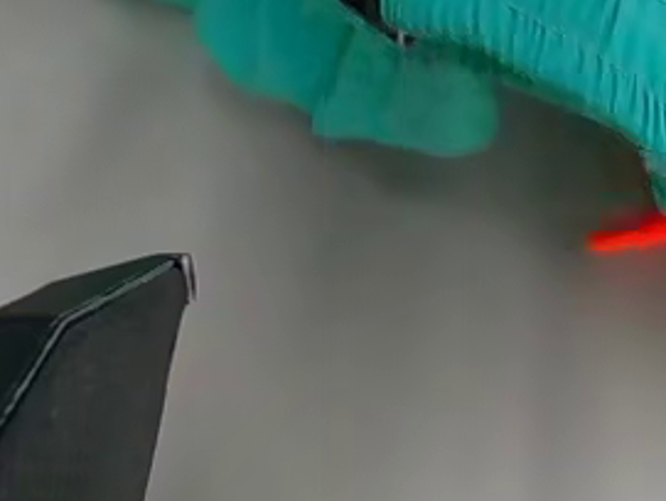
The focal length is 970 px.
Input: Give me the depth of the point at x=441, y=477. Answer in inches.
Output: The camera is 8.5in from the point at x=441, y=477.
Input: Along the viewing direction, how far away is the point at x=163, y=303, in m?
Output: Somewhere near 0.103m.
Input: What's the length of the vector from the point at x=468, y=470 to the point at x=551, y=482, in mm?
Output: Close to 19mm.
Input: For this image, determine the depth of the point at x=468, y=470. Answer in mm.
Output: About 216mm from the camera.
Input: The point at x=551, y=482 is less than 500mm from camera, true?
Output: Yes.
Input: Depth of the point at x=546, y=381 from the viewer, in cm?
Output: Close to 22.2cm.
